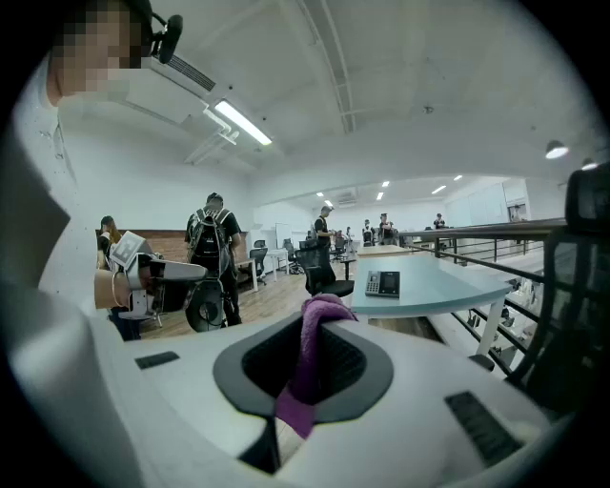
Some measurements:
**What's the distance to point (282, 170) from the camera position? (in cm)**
345.2 centimeters

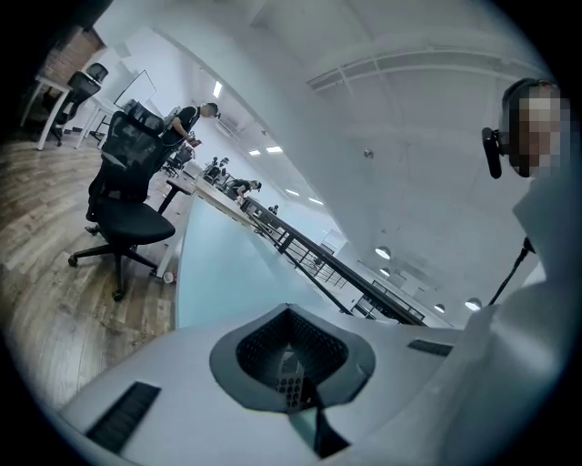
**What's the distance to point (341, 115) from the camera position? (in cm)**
208.3 centimeters

